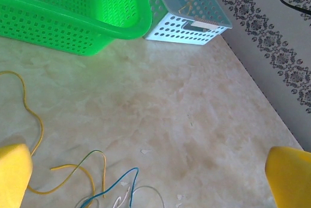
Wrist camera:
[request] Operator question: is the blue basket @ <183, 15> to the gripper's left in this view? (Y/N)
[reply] N.
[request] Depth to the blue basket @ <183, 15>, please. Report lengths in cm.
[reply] The range from the camera to the blue basket @ <183, 15> is 40.7 cm.
